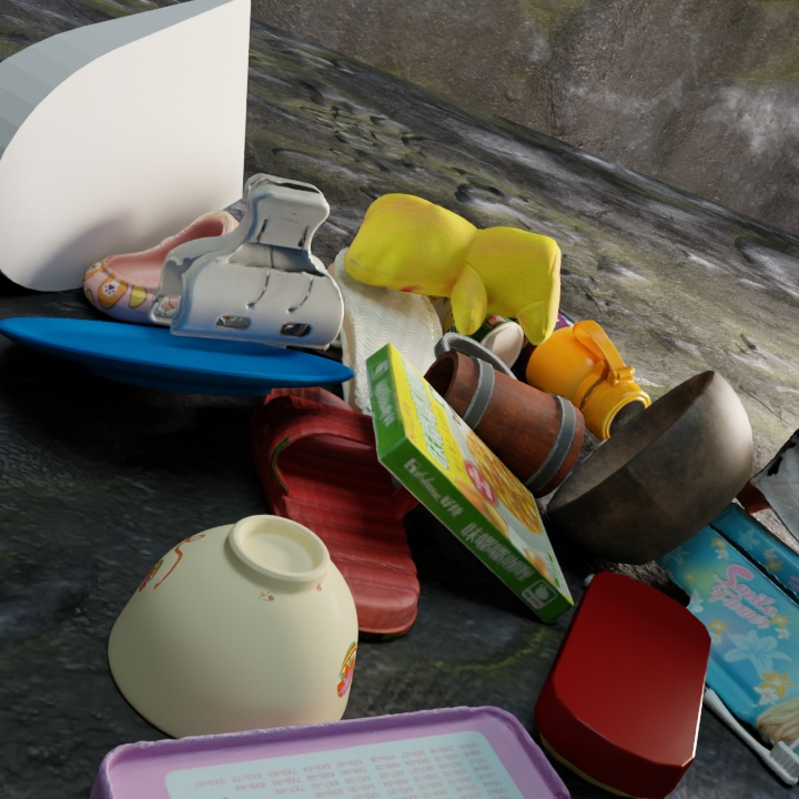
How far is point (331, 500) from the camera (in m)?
0.616
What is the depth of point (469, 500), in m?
0.648
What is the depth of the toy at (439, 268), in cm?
90.6
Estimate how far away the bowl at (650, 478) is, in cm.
74.3
